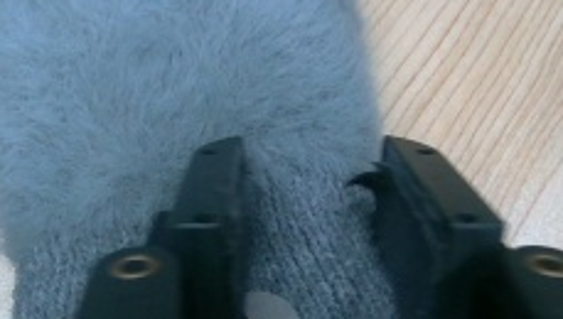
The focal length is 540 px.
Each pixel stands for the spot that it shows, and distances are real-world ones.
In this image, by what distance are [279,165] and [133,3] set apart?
0.067 metres

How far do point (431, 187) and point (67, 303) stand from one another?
0.072m

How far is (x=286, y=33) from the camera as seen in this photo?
0.457 ft

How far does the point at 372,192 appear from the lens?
11.4cm

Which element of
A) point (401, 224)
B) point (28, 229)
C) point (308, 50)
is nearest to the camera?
point (401, 224)

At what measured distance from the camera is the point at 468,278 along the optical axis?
0.260 feet

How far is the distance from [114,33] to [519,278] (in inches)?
4.62

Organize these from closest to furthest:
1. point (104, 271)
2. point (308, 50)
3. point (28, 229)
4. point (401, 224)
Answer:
point (104, 271), point (401, 224), point (28, 229), point (308, 50)

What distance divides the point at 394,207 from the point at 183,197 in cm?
3.8

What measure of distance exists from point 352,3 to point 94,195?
0.273ft

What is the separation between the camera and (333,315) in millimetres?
100

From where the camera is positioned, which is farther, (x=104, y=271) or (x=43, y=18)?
(x=43, y=18)

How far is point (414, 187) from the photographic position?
0.092 m

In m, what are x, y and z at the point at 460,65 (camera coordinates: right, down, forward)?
(0.049, -0.026, 0.147)

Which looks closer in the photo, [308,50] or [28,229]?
[28,229]

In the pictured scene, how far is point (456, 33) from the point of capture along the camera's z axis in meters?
0.151

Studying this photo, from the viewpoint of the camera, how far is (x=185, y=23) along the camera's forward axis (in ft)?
0.473

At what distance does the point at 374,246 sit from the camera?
4.22 inches

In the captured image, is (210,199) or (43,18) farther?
(43,18)

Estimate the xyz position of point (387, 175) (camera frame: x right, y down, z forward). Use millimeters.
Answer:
(20, 3, 104)

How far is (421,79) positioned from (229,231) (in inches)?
3.34

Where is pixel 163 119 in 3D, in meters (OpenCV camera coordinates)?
(-0.029, -0.010, 0.131)

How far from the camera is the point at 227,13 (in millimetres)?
144
